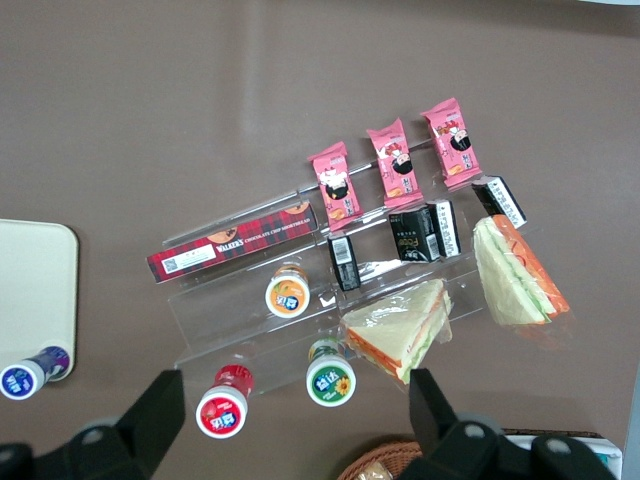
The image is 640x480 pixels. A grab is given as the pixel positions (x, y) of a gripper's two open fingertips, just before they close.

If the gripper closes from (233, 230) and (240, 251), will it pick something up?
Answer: No

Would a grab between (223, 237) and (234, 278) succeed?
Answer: No

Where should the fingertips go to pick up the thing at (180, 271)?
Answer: [[229, 220], [244, 261]]

